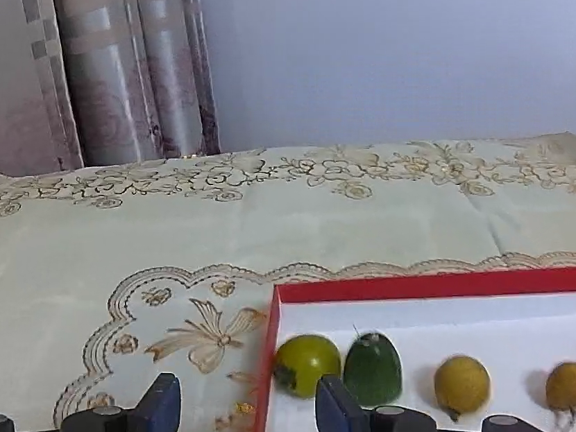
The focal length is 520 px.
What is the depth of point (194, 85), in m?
1.123
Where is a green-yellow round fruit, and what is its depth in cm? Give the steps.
Position in the image: (305, 358)
Opposite edges: (278, 385), (332, 342)
Span in pixels = √((332 − 278)² + (385 − 342)²) = 69 px
True span ≈ 3.5 cm
Distance from the camera = focal length × true span / span in pixels = 520 × 3.5 / 69 = 26.4 cm
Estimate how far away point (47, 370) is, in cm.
31.3
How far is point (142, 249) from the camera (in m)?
0.431
